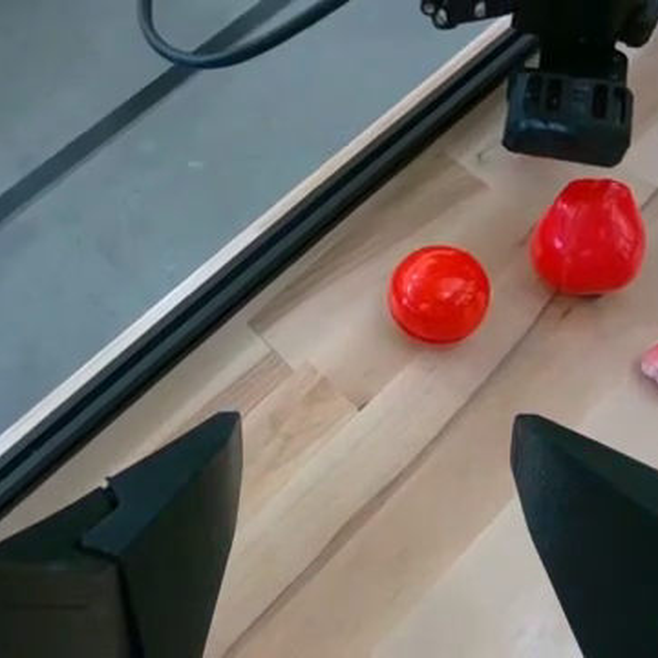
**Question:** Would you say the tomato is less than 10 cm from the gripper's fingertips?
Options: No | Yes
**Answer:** No

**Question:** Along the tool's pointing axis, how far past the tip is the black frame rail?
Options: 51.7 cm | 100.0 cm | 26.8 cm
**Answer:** 26.8 cm

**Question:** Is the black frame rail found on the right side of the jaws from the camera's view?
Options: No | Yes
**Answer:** No

